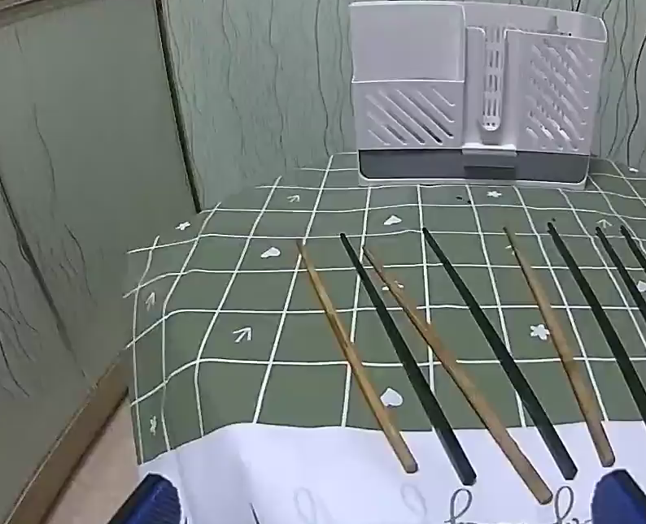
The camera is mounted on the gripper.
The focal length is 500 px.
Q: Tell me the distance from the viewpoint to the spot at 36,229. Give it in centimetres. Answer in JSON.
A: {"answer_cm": 68.2}
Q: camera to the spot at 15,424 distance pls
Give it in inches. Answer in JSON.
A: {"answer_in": 25.1}
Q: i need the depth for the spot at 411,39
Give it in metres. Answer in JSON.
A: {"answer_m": 0.435}
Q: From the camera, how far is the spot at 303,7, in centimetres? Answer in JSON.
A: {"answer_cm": 79.2}
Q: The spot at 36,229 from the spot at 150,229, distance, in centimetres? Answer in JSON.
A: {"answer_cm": 29.5}
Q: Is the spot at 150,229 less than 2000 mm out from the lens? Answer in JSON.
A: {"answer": true}
